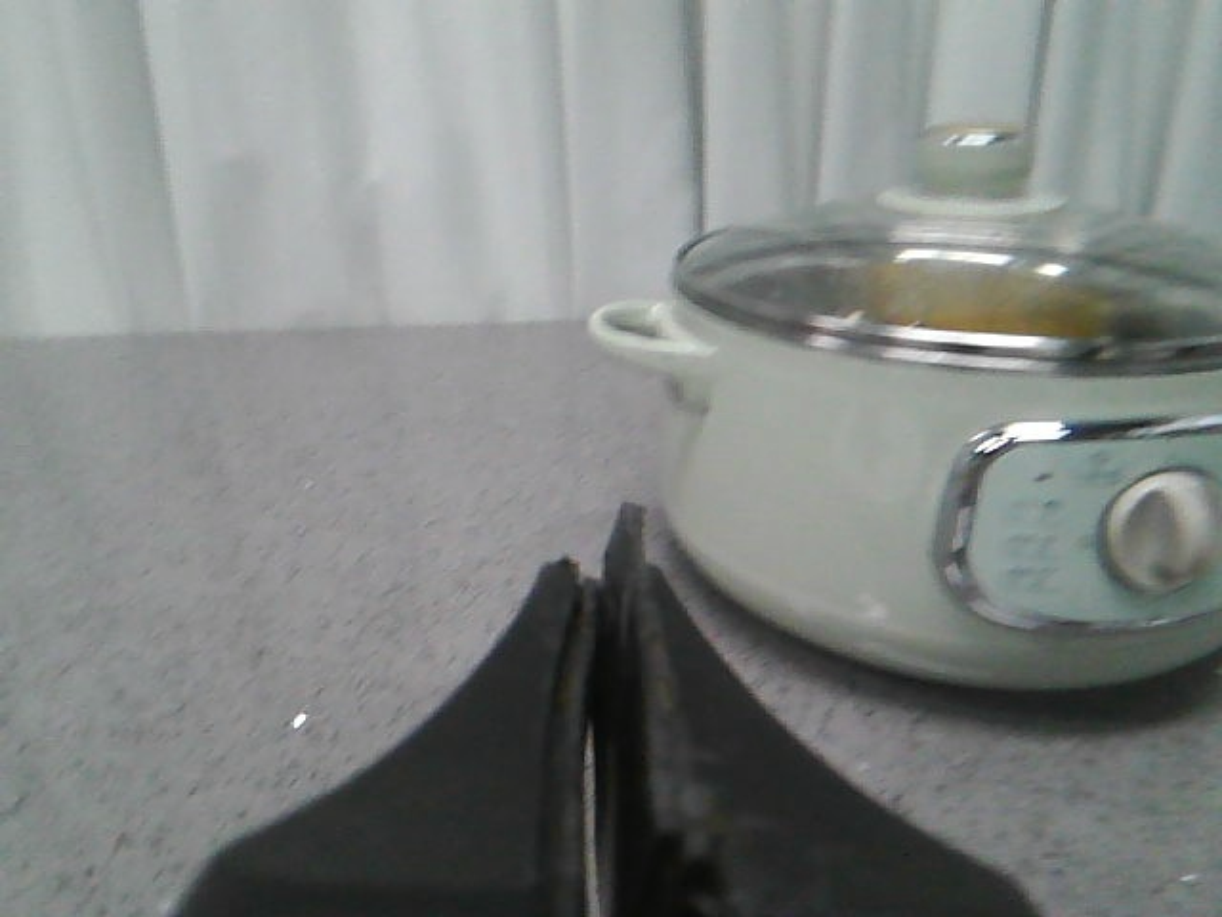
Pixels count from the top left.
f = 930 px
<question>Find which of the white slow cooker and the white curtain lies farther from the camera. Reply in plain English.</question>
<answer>Checking the white slow cooker against the white curtain, the farther from the camera turns out to be the white curtain.</answer>
